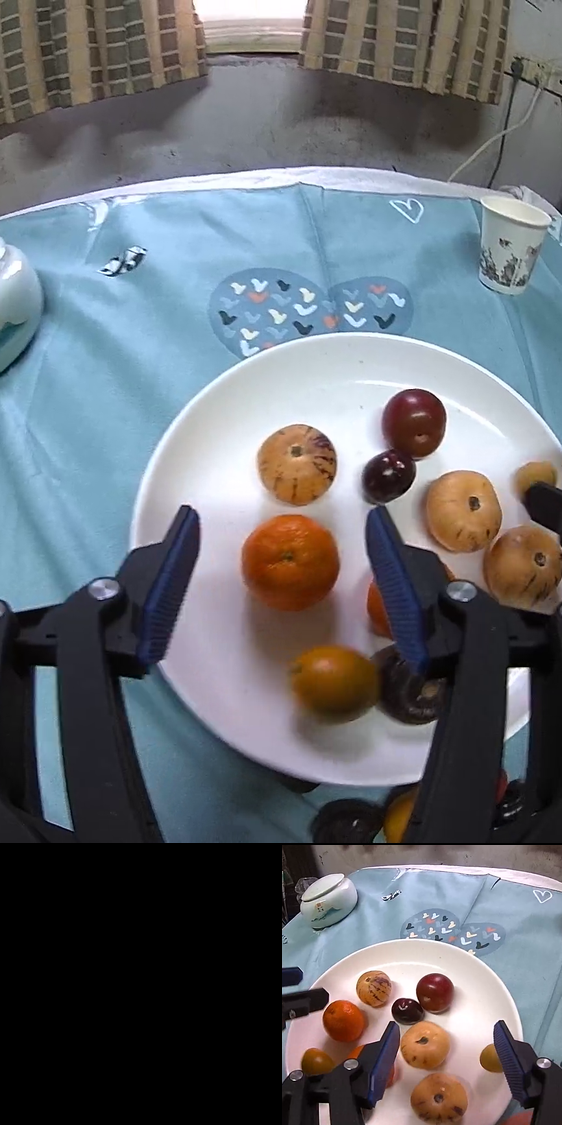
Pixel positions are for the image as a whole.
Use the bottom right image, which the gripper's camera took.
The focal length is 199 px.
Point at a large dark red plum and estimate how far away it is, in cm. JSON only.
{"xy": [435, 993], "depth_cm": 19.1}
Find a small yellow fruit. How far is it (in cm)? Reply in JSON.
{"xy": [491, 1058], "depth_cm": 15.3}
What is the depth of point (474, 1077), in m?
0.161
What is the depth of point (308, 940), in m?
0.343
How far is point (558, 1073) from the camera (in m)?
0.065
